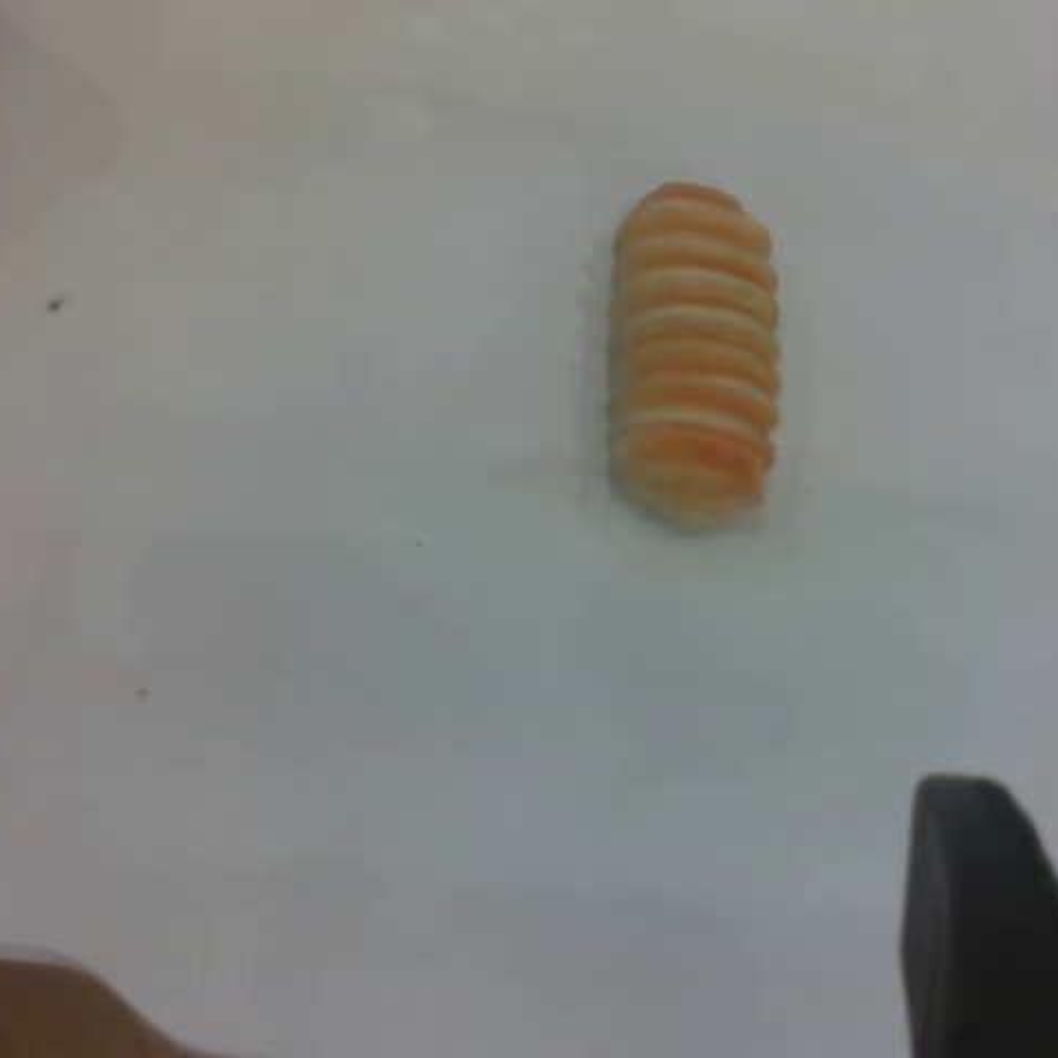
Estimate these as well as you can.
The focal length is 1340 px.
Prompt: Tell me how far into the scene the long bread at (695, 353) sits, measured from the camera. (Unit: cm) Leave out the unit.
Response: 47.9

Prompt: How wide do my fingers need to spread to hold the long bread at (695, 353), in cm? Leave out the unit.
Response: 6.4

